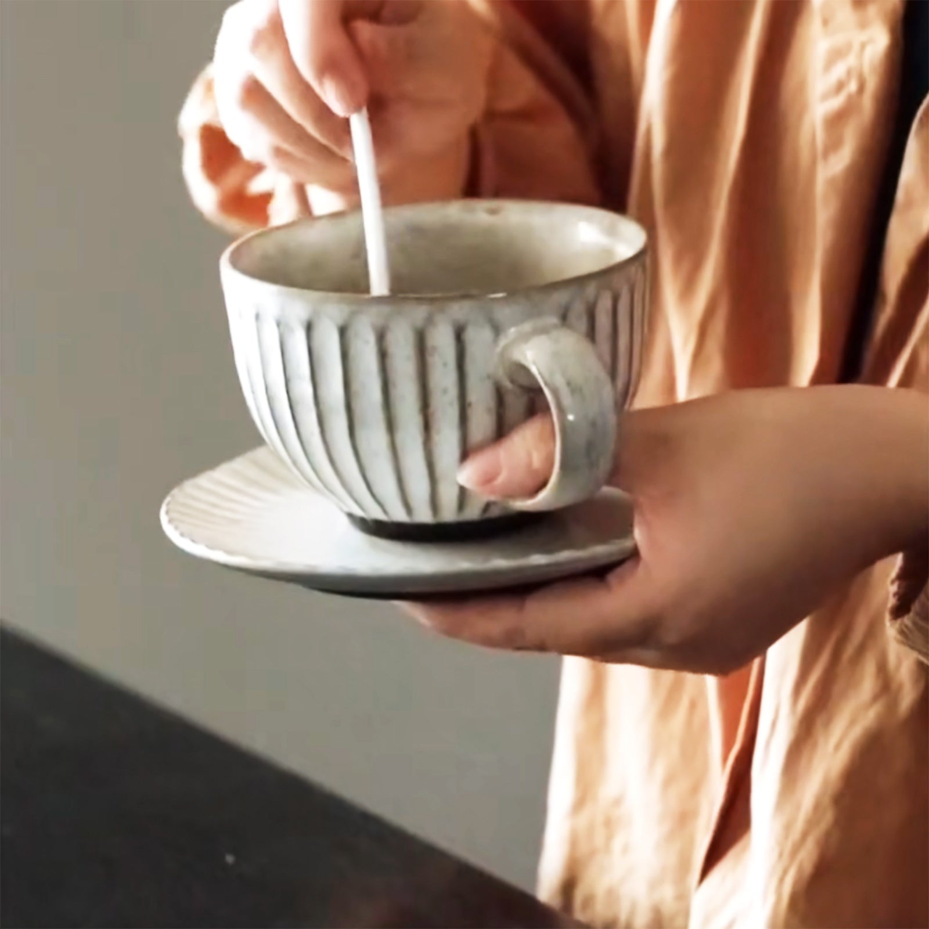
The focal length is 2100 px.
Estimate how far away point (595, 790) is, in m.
0.763
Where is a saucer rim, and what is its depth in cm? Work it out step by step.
Location: (400, 580)
Endpoints: (166, 535), (627, 557)
Apparent size = √((627 - 166)² + (557 - 535)²) = 462 px
True size ≈ 12.8 cm
Depth = focal length · true size / apparent size = 2100 · 12.8 / 462 = 58.2 cm
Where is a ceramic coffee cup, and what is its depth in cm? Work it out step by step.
Location: (440, 353)
Endpoints: (240, 379), (645, 323)
Apparent size = √((645 - 240)² + (379 - 323)²) = 409 px
True size ≈ 11.1 cm
Depth = focal length · true size / apparent size = 2100 · 11.1 / 409 = 57.0 cm
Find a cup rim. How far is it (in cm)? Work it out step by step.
Location: (431, 297)
Endpoints: (223, 267), (647, 241)
Apparent size = √((647 - 223)² + (267 - 241)²) = 425 px
True size ≈ 11.7 cm
Depth = focal length · true size / apparent size = 2100 · 11.7 / 425 = 57.8 cm
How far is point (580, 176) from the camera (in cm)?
70.2
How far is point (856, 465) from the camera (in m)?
0.586
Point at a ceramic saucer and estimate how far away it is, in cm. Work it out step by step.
Location: (362, 563)
Endpoints: (161, 518), (622, 560)
Apparent size = √((622 - 161)² + (560 - 518)²) = 463 px
True size ≈ 13.3 cm
Depth = focal length · true size / apparent size = 2100 · 13.3 / 463 = 60.3 cm
